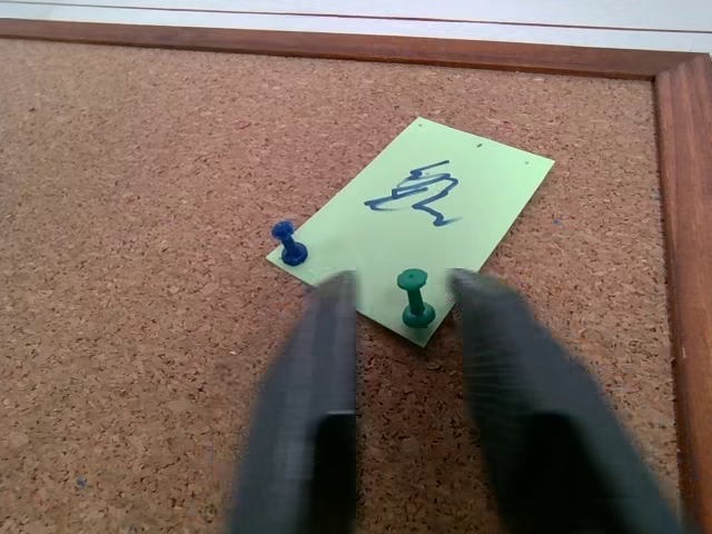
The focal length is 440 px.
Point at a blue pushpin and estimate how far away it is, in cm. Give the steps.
Position in the image: (295, 253)
Edges: (278, 222), (299, 264)
Size in pixels = √((299 − 278)² + (264 − 222)²) = 47 px
Real size ≈ 1.3 cm
Distance from the camera = focal length × real size / size in pixels = 440 × 1.3 / 47 = 12.2 cm
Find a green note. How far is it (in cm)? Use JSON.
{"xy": [431, 206], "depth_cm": 13.0}
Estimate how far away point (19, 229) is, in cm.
14.5
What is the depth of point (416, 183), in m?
0.137
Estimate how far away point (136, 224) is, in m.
0.140
